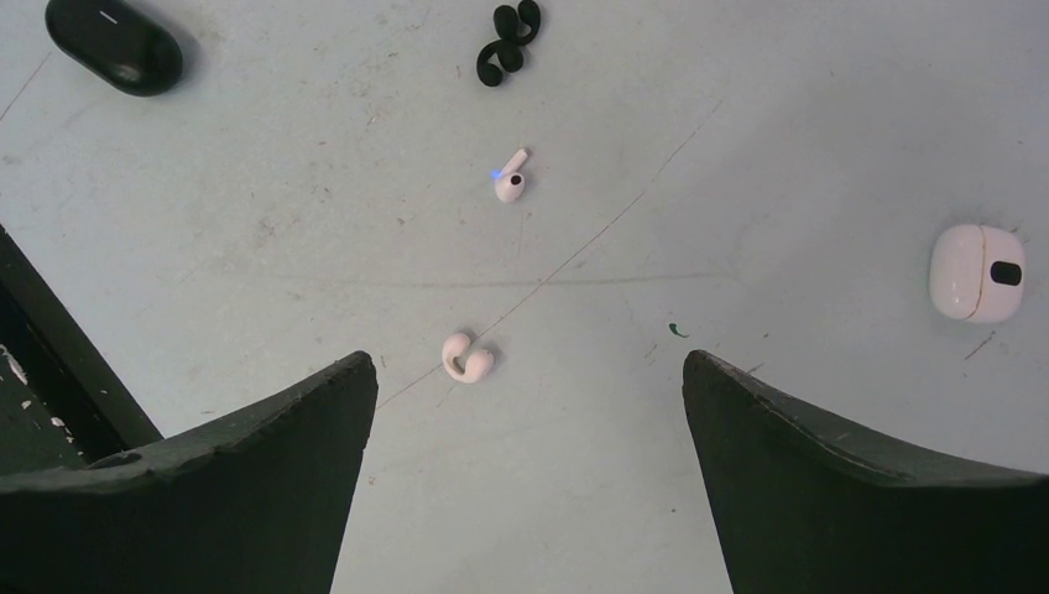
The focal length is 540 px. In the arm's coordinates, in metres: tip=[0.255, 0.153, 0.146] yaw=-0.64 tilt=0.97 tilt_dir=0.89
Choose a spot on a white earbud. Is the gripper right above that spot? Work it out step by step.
White earbud: at (465, 357)
Where the gripper would land: (514, 352)
Error right in the picture ≈ -0.025 m
Error up in the picture ≈ -0.003 m
Picture right, in the arm's axes = (cos(yaw), sin(yaw)) = (cos(-0.64), sin(-0.64)) = (0.802, -0.597)
Picture up, in the arm's axes = (-sin(yaw), cos(yaw)) = (0.597, 0.802)
Move = error right × picture right + error up × picture up = -0.025 × (0.802, -0.597) + (-0.003) × (0.597, 0.802) = (-0.022, 0.013) m
Target = tip + move = (0.255, 0.153) + (-0.022, 0.013) = (0.233, 0.166) m
Distance to move = √((-0.022)² + 0.013²) = 0.026 m
Lined up (within 0.02 m)? 0.026 ≥ 0.02, so no
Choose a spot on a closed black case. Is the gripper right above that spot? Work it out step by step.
Closed black case: at (115, 42)
Where the gripper would land: (514, 352)
Error right in the picture ≈ -0.198 m
Error up in the picture ≈ 0.155 m
Picture right, in the arm's axes = (cos(yaw), sin(yaw)) = (cos(-0.64), sin(-0.64)) = (0.802, -0.597)
Picture up, in the arm's axes = (-sin(yaw), cos(yaw)) = (0.597, 0.802)
Move = error right × picture right + error up × picture up = -0.198 × (0.802, -0.597) + 0.155 × (0.597, 0.802) = (-0.066, 0.243) m
Target = tip + move = (0.255, 0.153) + (-0.066, 0.243) = (0.189, 0.396) m
Distance to move = √((-0.066)² + 0.243²) = 0.252 m
Lined up (within 0.02 m)? 0.252 ≥ 0.02, so no
